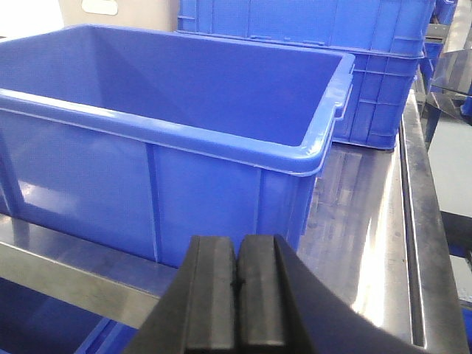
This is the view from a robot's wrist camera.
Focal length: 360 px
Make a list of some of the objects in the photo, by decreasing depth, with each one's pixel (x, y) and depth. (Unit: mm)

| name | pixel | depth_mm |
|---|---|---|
| blue plastic crate | [466, 108] | 807 |
| blue plastic crate | [382, 84] | 590 |
| blue plastic crate | [395, 26] | 549 |
| blue plastic bin | [141, 143] | 307 |

